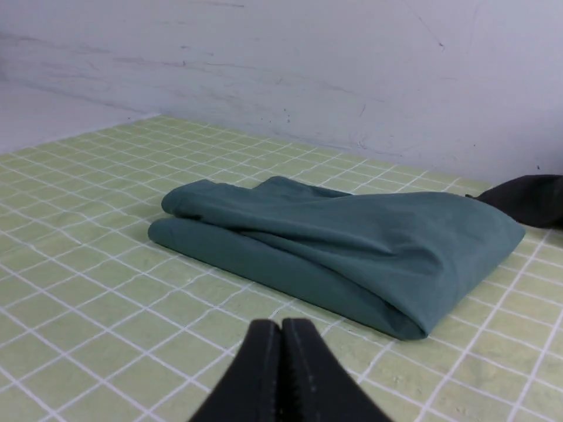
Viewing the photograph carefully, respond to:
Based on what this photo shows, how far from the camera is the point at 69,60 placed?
1195 mm

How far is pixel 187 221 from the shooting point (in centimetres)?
55.5

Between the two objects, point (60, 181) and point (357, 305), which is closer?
point (357, 305)

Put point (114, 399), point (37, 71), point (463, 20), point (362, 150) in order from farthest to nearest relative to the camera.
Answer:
point (37, 71) → point (362, 150) → point (463, 20) → point (114, 399)

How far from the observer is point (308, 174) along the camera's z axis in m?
0.760

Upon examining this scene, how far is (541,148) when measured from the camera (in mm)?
696

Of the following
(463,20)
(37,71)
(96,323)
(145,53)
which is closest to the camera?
(96,323)

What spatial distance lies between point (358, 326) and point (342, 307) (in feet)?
0.067

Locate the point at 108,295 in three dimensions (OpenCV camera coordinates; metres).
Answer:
(-0.155, 0.075, 0.470)

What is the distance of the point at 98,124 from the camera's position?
995 mm

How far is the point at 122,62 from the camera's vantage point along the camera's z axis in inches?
43.18

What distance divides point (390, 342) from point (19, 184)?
55.3 cm

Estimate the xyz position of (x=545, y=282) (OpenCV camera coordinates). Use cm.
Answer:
(25.1, 6.8, 51.7)

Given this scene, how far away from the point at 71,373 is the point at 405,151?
580 mm

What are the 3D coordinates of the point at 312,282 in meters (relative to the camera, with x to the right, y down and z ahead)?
(0.027, 0.063, 0.464)

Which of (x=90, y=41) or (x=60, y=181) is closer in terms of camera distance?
(x=60, y=181)

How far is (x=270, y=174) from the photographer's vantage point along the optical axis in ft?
2.492

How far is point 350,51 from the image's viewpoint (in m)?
0.800

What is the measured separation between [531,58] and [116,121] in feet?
2.362

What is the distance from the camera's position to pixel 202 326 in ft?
1.432

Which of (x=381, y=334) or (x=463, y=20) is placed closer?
(x=381, y=334)

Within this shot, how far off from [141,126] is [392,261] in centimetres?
68.4

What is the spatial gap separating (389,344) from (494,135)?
1.368 ft
